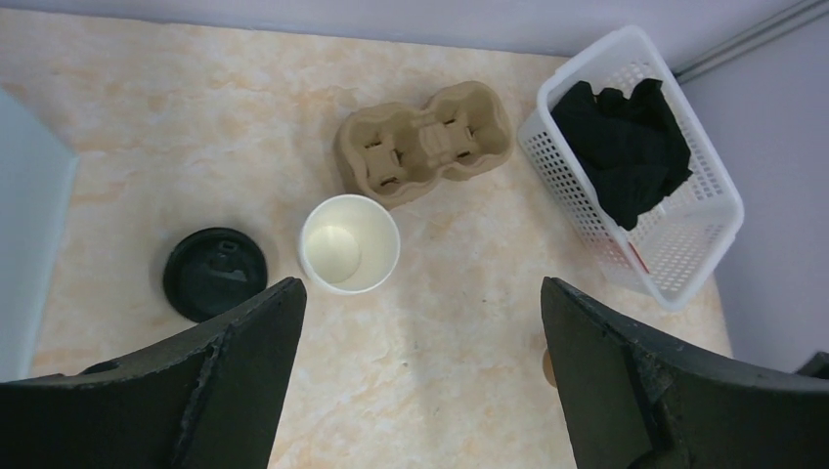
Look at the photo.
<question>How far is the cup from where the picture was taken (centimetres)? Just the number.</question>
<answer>46.5</answer>
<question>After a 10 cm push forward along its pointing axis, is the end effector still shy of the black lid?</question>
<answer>Yes.</answer>
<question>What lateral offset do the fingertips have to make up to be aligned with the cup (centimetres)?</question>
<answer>8.0 left</answer>
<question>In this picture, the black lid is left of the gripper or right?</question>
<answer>left</answer>
